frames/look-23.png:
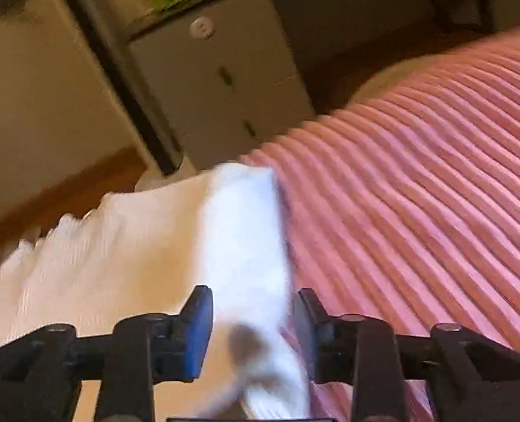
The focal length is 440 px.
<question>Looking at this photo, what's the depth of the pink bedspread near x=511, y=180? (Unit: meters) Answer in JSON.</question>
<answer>{"value_m": 0.217}</answer>
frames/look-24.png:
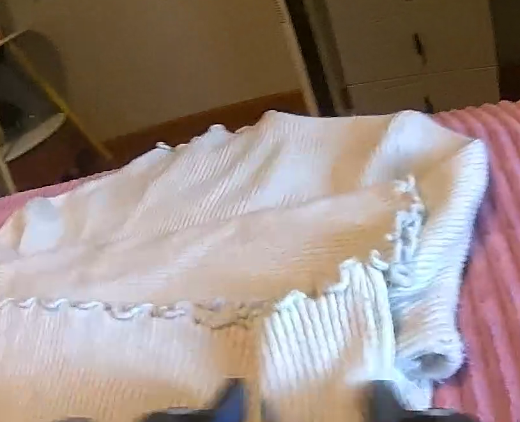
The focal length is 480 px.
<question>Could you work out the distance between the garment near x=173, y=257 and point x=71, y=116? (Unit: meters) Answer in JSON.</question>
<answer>{"value_m": 1.813}</answer>
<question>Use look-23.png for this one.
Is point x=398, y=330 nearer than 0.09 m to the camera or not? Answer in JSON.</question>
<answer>{"value": false}</answer>
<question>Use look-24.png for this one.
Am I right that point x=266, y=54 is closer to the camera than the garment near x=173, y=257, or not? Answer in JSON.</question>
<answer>{"value": false}</answer>
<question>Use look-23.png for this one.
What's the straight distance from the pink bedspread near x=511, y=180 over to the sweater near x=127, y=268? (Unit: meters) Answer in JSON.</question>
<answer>{"value_m": 0.249}</answer>
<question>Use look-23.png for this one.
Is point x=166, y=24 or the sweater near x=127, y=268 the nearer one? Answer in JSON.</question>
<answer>{"value": "sweater near x=127, y=268"}</answer>
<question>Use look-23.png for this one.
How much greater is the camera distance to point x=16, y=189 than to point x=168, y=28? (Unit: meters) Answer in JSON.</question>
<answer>{"value_m": 0.624}</answer>
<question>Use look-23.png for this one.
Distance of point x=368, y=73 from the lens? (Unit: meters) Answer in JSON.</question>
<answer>{"value_m": 1.517}</answer>
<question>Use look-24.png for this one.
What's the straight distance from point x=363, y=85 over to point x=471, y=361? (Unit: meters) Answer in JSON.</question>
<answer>{"value_m": 1.124}</answer>
